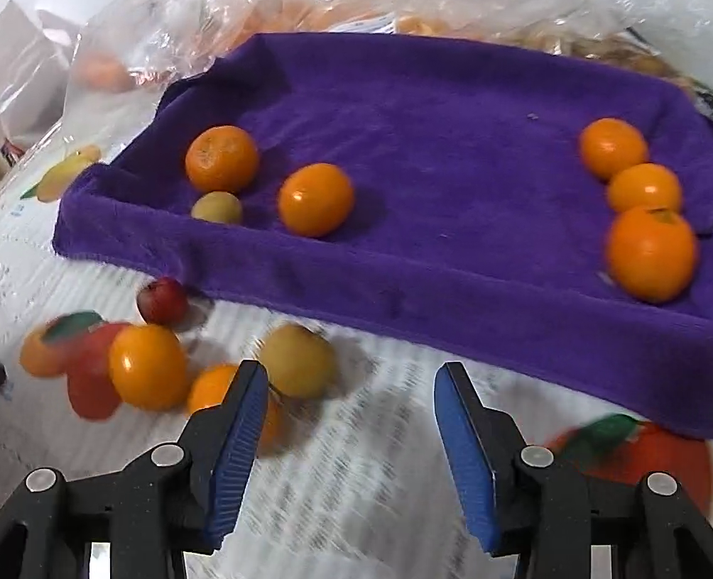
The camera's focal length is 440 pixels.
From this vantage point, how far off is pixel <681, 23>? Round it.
19 cm
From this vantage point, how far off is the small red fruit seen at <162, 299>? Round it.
17 cm
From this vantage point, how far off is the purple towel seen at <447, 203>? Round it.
21 cm
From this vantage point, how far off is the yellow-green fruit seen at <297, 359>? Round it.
15 cm
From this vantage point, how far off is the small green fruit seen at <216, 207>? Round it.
20 cm
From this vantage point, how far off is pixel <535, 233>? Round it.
19 cm
